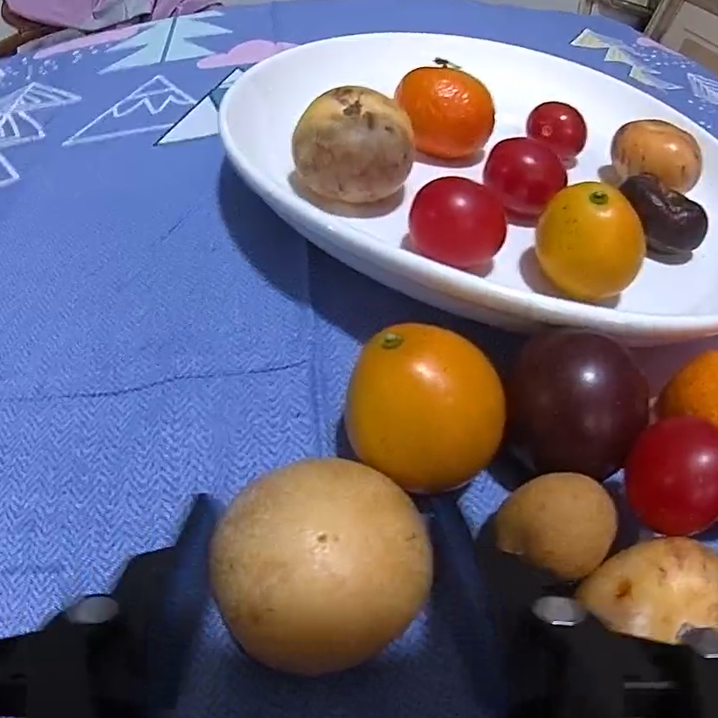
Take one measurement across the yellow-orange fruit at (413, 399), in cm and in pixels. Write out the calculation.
Real size ≈ 3.8 cm
Opposite edges: (355, 362), (496, 453)
Apparent size = √((496 − 355)² + (453 − 362)²) = 168 px
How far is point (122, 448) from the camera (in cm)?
13.9
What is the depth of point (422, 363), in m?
0.111
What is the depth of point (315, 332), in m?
0.166
